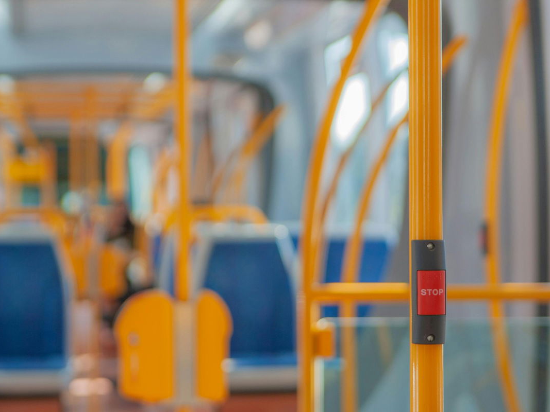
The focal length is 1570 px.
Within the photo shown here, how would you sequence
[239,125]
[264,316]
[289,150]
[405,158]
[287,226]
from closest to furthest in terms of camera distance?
[405,158] < [264,316] < [287,226] < [289,150] < [239,125]

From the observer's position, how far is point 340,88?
340 centimetres

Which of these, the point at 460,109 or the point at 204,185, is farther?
the point at 204,185

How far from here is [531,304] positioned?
5.33m

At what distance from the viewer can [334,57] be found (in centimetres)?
1212

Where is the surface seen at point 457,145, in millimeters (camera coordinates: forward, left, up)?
(5637, -655, 217)

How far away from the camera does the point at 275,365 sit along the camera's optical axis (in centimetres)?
630

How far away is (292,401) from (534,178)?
1460mm

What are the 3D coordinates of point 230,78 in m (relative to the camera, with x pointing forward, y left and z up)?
(12.36, 0.35, 1.01)

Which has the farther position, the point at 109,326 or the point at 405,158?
the point at 109,326

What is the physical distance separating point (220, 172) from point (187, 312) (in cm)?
839

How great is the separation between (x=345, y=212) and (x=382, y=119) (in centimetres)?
184

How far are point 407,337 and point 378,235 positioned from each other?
531 centimetres

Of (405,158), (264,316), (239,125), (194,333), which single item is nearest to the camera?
(194,333)

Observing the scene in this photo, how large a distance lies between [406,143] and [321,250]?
1239 mm

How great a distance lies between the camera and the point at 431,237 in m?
1.84

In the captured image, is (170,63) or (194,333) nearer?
(194,333)

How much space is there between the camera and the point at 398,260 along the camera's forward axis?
6.18 metres

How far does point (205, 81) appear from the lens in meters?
12.8

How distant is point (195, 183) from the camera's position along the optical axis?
15.3 metres

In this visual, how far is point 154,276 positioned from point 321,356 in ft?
25.2

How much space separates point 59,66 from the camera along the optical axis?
12196 millimetres

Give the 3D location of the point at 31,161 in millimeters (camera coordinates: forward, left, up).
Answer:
(23503, 3640, 666)
